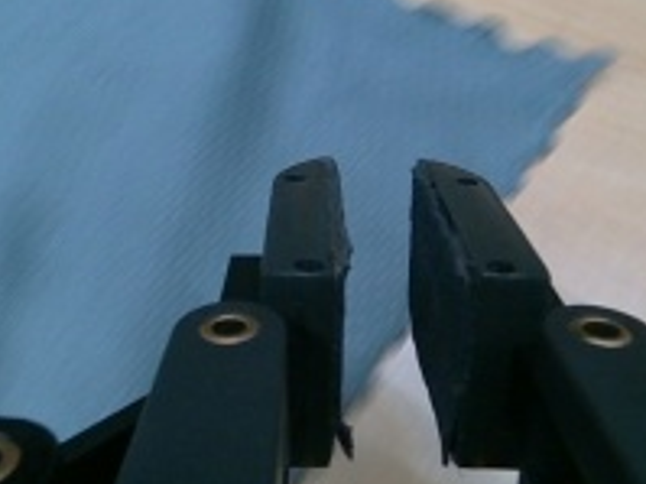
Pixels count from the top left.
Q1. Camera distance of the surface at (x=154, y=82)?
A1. approx. 16.6 cm

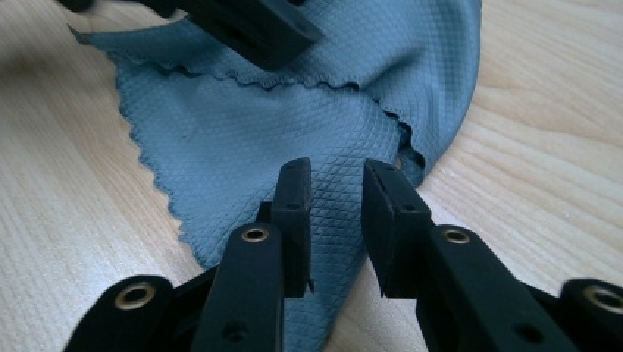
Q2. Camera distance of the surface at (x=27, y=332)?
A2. approx. 10.1 cm

